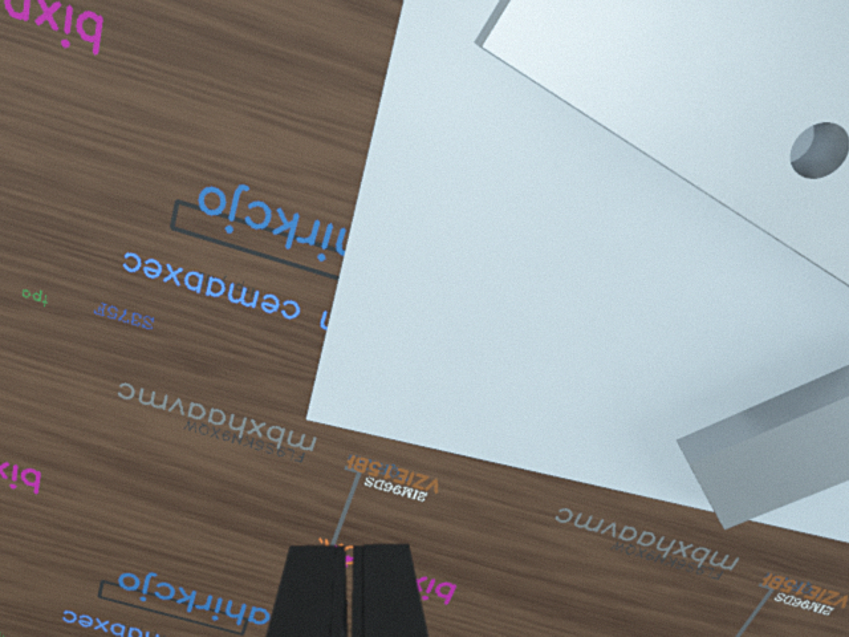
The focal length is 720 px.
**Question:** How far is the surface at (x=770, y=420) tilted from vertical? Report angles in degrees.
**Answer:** Approximately 0 deg

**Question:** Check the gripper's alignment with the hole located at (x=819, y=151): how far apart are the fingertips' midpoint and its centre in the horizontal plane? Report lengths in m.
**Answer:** Approximately 0.122 m

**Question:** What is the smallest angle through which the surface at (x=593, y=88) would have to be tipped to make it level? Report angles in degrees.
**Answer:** Approximately 0 deg

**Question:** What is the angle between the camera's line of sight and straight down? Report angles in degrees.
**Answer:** Approximately 24 deg

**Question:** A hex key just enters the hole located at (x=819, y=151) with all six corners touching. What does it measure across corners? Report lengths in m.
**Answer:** Approximately 0.014 m

